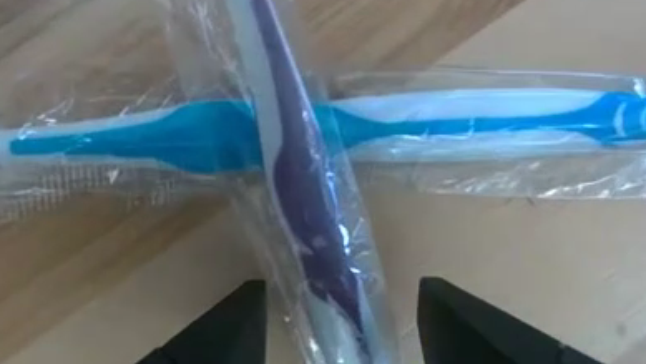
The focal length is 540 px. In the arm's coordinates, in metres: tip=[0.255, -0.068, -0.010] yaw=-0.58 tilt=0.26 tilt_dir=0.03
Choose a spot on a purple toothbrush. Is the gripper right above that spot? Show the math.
Purple toothbrush: pixel (304, 186)
Where the gripper would land: (348, 293)
Gap right in the image ≈ -0.011 m
Gap up in the image ≈ 0.025 m
Image right, in the arm's axes = (cos(yaw), sin(yaw)) = (cos(-0.58), sin(-0.58)) = (0.836, -0.548)
Image up, in the arm's axes = (-sin(yaw), cos(yaw)) = (0.548, 0.836)
Move = gap right * image right + gap up * image up = -0.011 * (0.836, -0.548) + 0.025 * (0.548, 0.836) = (0.005, 0.027) m
Goal = tip + move = (0.255, -0.068) + (0.005, 0.027) = (0.260, -0.041) m
Length of the move = sqrt(0.005^2 + 0.027^2) = 0.027 m
Lined up (within 0.02 m)? 0.027 >= 0.02, so no
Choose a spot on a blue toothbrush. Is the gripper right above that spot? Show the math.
Blue toothbrush: pixel (180, 140)
Where the gripper would land: (348, 293)
Gap right in the image ≈ -0.031 m
Gap up in the image ≈ 0.033 m
Image right, in the arm's axes = (cos(yaw), sin(yaw)) = (cos(-0.58), sin(-0.58)) = (0.836, -0.548)
Image up, in the arm's axes = (-sin(yaw), cos(yaw)) = (0.548, 0.836)
Move = gap right * image right + gap up * image up = -0.031 * (0.836, -0.548) + 0.033 * (0.548, 0.836) = (-0.008, 0.045) m
Goal = tip + move = (0.255, -0.068) + (-0.008, 0.045) = (0.247, -0.023) m
Length of the move = sqrt((-0.008)^2 + 0.045^2) = 0.046 m
Lined up (within 0.02 m)? 0.046 >= 0.02, so no
